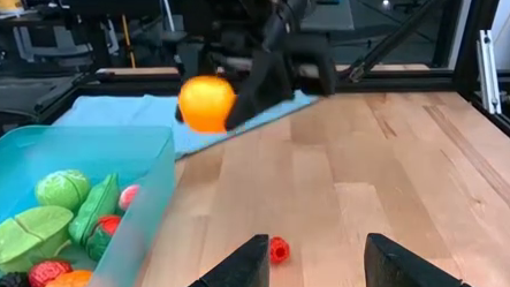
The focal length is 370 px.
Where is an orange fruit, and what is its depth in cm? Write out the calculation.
Location: (206, 99)
Edge pixels: (207, 76), (207, 131)
Size in the image = 131 - 76 = 55 px
Real size ≈ 4.8 cm
Distance = focal length × real size / size in the image = 370 × 4.8 / 55 = 32.3 cm
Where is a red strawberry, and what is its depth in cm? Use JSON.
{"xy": [45, 272], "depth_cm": 28.9}
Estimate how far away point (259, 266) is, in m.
0.083
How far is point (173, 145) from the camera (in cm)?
41.5
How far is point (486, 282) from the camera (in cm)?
32.2
